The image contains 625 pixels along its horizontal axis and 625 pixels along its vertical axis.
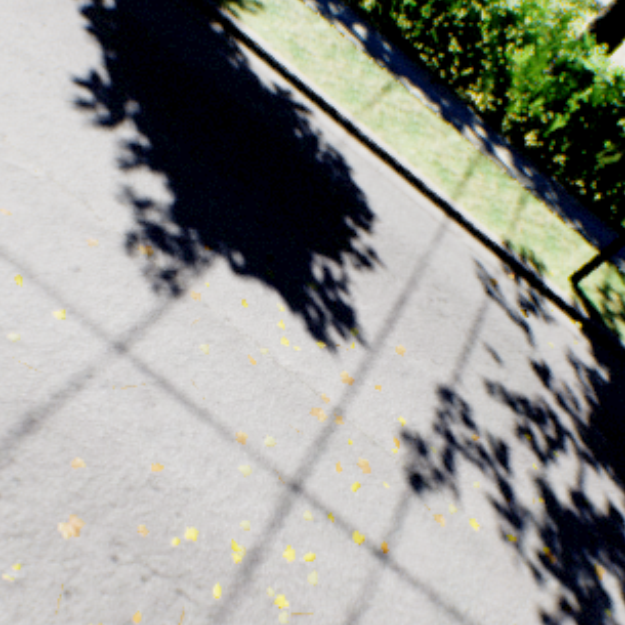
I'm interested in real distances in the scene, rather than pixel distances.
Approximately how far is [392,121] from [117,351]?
6279 millimetres

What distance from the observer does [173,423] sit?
194 inches

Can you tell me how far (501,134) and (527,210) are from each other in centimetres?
197

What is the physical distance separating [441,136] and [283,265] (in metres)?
4.82

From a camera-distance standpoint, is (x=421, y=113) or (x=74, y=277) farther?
(x=421, y=113)

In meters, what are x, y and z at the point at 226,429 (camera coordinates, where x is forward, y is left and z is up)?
(5.16, 0.70, -0.96)

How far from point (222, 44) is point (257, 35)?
0.62m

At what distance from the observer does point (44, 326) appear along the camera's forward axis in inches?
191

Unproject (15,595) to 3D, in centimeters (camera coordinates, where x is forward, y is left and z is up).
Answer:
(362, 176, -168)

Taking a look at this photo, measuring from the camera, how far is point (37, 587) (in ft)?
12.2

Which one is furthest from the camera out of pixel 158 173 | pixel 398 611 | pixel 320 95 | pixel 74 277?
pixel 320 95

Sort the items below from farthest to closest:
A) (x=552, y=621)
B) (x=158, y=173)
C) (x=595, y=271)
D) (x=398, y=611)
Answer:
1. (x=595, y=271)
2. (x=158, y=173)
3. (x=552, y=621)
4. (x=398, y=611)

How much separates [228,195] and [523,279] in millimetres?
4523

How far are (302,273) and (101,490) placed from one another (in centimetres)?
332

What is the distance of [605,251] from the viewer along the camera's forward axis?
9.38 metres

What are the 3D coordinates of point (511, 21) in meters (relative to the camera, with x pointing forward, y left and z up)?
(10.95, -3.04, 4.46)

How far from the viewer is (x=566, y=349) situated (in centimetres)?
882

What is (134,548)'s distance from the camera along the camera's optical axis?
417 cm

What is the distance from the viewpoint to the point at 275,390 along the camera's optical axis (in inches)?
225

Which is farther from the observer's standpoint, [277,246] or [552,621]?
[277,246]

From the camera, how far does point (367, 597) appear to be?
4.90 metres

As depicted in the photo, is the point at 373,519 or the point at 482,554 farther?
the point at 482,554

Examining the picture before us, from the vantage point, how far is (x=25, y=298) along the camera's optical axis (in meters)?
4.93
